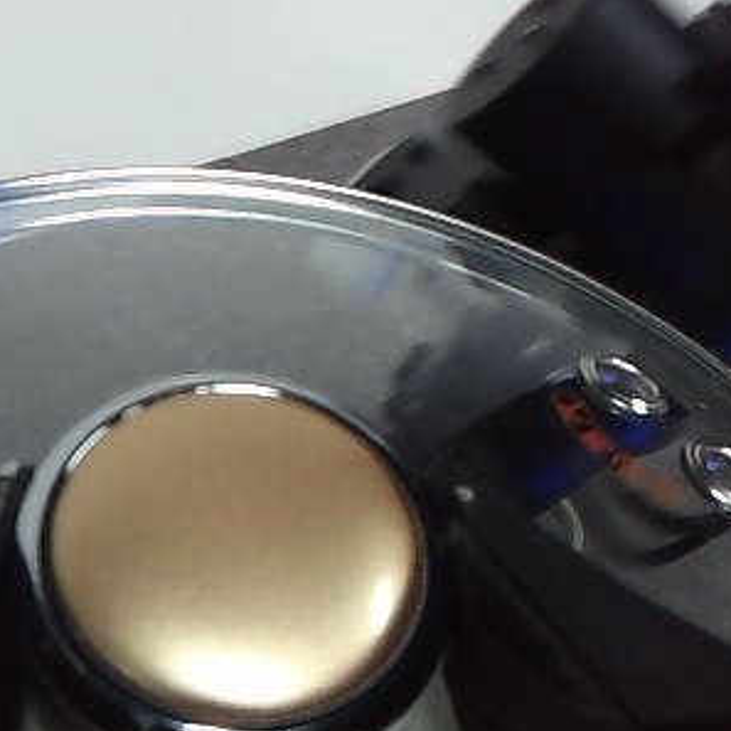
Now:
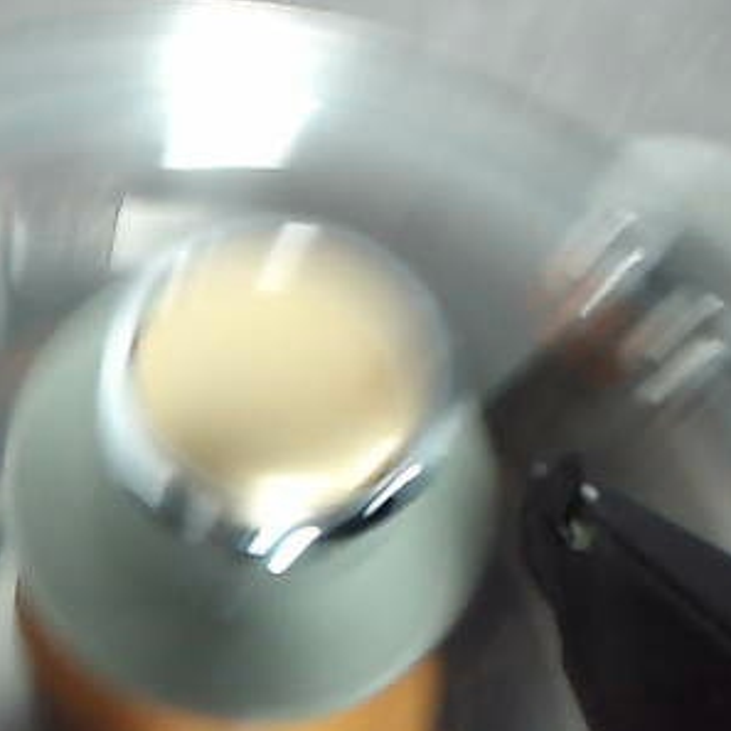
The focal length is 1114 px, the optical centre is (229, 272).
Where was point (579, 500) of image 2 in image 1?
on the gripper
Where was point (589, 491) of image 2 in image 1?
on the gripper
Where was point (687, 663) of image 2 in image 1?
on the gripper
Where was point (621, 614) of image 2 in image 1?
on the gripper
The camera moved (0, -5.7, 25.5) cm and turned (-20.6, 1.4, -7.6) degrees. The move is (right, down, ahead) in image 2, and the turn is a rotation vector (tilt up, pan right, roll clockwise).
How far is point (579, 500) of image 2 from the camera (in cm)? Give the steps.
Same point in image 1: it moves with the camera, so can't triangulate
Depth by eye ~ 11.6 cm
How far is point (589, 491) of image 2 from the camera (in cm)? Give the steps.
Same point in image 1: it moves with the camera, so can't triangulate
Depth by eye ~ 11.7 cm
